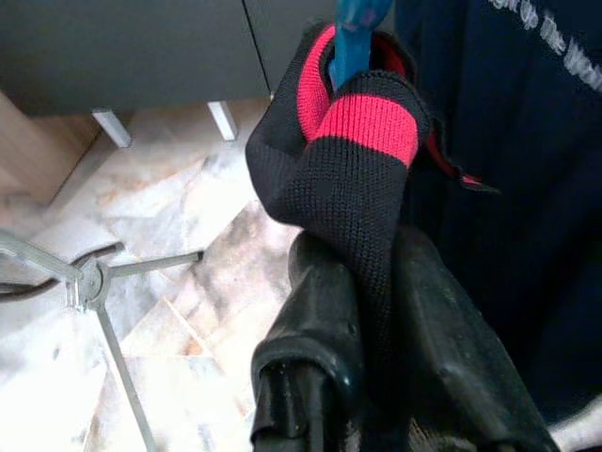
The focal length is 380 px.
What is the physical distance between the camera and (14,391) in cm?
82.9

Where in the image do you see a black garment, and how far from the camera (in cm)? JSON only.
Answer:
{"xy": [348, 160], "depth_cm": 7.0}

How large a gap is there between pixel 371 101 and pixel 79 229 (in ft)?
4.040

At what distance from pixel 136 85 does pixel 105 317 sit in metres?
0.611

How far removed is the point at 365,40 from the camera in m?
0.086

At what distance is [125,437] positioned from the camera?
0.724 meters

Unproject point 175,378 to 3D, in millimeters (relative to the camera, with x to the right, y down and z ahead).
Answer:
(-264, 323, 776)

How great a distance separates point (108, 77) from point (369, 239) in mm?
1063

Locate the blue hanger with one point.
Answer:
(350, 28)

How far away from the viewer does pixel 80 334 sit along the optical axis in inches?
34.60

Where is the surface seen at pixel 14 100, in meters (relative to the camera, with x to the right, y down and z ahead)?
(-0.819, -0.345, 1.060)

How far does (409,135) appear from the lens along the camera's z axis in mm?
78

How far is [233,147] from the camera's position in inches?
45.89

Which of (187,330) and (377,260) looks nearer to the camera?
(377,260)

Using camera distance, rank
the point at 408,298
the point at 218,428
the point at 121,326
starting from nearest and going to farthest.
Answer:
the point at 408,298 → the point at 218,428 → the point at 121,326

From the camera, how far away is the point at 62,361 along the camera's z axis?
2.781 ft

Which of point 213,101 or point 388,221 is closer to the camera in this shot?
point 388,221

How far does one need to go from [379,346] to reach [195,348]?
82.1cm

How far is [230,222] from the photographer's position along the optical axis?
99.2cm
